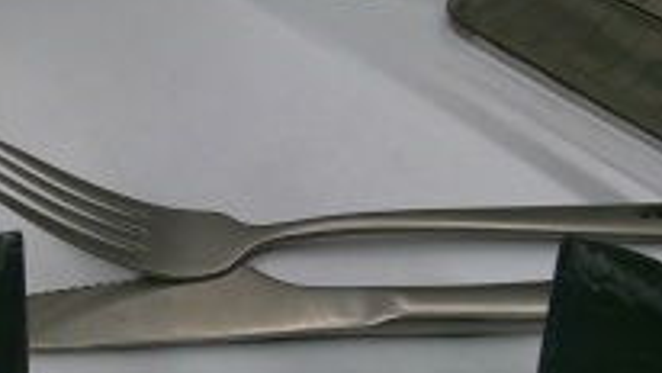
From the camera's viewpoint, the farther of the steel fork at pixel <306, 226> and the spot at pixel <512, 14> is the spot at pixel <512, 14>.
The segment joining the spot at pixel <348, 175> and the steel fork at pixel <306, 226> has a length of 24 mm.
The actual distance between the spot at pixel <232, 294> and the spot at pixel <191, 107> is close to 66 mm.
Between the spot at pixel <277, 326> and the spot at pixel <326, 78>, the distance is 88 mm.
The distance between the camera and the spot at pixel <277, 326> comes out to 152 mm.
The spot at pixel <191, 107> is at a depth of 198 mm.
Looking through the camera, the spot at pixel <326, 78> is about 213 mm away.
